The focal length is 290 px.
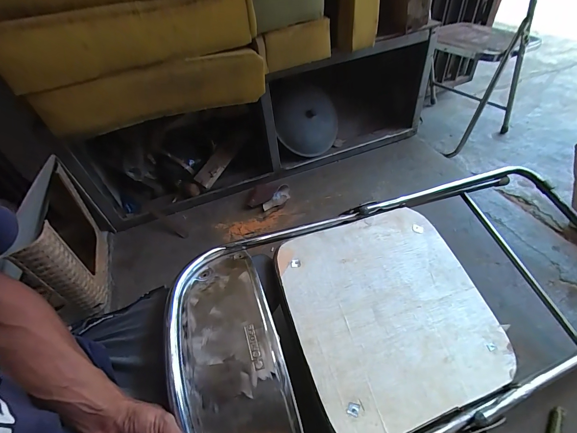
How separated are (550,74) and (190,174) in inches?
98.40

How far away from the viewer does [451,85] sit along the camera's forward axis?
1817 mm

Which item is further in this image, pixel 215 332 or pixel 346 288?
pixel 346 288

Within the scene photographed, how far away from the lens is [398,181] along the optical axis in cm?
109.6

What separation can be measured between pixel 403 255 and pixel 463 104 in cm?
158.2

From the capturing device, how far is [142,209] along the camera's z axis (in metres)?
1.01

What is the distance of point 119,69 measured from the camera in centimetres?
65.2

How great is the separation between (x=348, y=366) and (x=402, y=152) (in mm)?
938

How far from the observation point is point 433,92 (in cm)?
171.7

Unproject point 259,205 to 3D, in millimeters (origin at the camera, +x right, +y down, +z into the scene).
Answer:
(-98, -38, 1009)

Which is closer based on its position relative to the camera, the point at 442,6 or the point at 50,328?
the point at 50,328

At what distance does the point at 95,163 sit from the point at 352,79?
33.55 inches

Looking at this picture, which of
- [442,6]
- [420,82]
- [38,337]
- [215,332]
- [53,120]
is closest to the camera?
[38,337]

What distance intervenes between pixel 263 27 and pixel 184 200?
0.59 m

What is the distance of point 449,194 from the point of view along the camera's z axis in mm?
749

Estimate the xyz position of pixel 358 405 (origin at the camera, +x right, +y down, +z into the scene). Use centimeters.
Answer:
(11.1, 29.8, 46.3)

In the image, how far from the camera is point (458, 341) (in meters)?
0.53

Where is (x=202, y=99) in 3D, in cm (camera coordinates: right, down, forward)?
(-22.3, -30.2, 76.2)

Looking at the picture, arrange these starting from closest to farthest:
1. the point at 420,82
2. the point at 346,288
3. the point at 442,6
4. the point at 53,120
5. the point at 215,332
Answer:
the point at 215,332
the point at 346,288
the point at 53,120
the point at 420,82
the point at 442,6

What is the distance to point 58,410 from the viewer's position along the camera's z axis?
1.125ft

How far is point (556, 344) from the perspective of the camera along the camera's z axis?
0.63 m

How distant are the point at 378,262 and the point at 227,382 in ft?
1.17

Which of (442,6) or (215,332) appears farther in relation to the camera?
(442,6)
